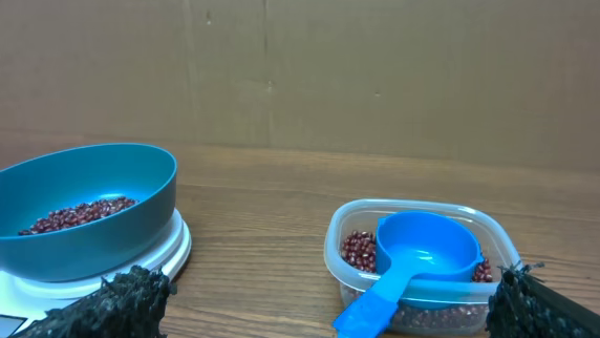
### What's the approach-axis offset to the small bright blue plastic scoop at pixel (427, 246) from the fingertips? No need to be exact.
19 centimeters

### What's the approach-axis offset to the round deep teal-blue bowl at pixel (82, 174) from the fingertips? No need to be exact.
26 centimeters

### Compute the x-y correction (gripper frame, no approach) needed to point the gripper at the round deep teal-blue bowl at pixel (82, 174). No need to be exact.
left by 28 centimeters, down by 10 centimeters

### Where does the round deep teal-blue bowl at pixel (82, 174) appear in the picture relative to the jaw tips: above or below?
above

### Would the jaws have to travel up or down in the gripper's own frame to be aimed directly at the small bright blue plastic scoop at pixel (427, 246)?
down

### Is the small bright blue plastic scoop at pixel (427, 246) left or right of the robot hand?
right

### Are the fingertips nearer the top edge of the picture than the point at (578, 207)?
no

